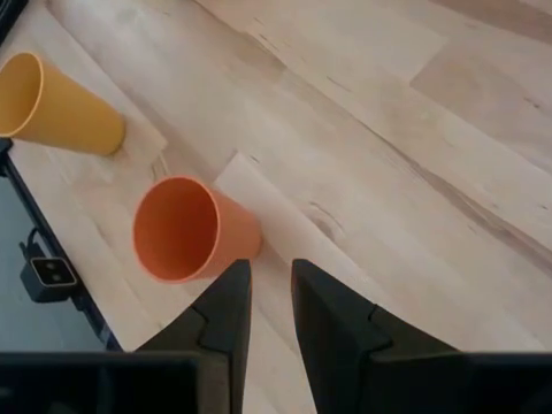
If the orange-red cup at <196, 230> is dragged toward the yellow-orange cup at <45, 110>, which side of the orange-red cup at <196, 230> leads, right or left? Answer: left
If the image were rotated 180 degrees in its own plane, which side of the yellow-orange cup at <45, 110> would the orange-red cup at <196, 230> be on, left or right? Answer: left
